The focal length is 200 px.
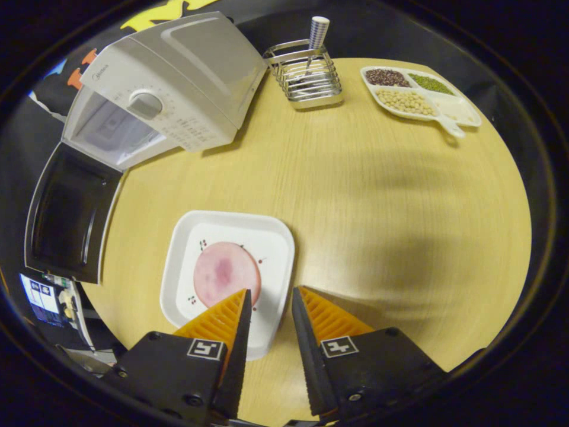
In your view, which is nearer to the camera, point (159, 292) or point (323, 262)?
point (323, 262)

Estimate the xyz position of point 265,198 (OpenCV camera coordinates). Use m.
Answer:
(-0.019, -0.018, 0.193)

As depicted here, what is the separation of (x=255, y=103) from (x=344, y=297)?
1.090ft

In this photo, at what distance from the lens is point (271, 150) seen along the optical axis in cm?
21.5

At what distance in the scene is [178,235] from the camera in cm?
19.7

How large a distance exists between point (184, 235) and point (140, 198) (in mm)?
204

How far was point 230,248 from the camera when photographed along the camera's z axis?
175 millimetres

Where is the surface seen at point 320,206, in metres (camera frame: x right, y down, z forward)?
(0.033, -0.007, 0.169)

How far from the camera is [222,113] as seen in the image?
7.66 inches

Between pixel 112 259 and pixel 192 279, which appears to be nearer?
pixel 192 279

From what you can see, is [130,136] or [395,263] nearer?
[395,263]

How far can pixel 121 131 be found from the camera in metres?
0.286

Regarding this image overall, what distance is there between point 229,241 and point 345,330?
0.144 metres

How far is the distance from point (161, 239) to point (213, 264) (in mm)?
127

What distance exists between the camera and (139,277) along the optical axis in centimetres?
23.1

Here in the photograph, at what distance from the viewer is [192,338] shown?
0.061 meters

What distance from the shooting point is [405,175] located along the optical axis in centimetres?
15.0

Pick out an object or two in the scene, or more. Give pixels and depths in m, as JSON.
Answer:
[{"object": "plate", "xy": [276, 247], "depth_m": 0.167}]
